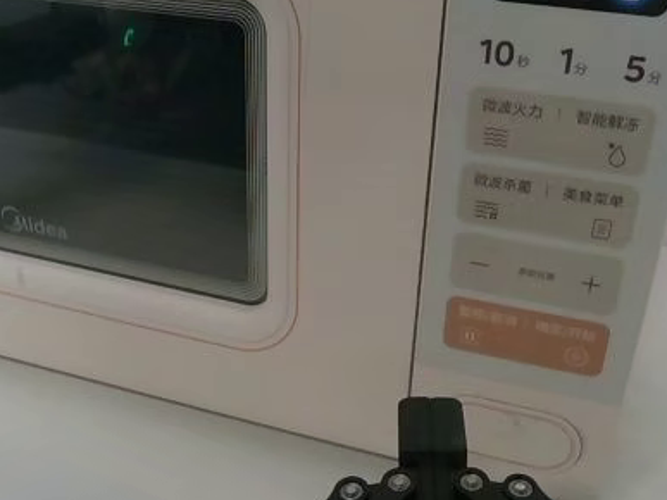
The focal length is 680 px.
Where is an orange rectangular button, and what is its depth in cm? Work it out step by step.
Location: (486, 328)
Edge pixels: (446, 320), (605, 352)
Size in pixels = sqrt((605 - 446)**2 + (352 - 320)**2) = 162 px
True size ~ 5.8 cm
Depth = focal length * true size / size in pixels = 680 * 5.8 / 162 = 24.3 cm
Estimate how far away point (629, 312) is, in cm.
23.5
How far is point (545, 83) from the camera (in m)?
0.21
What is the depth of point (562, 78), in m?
0.21
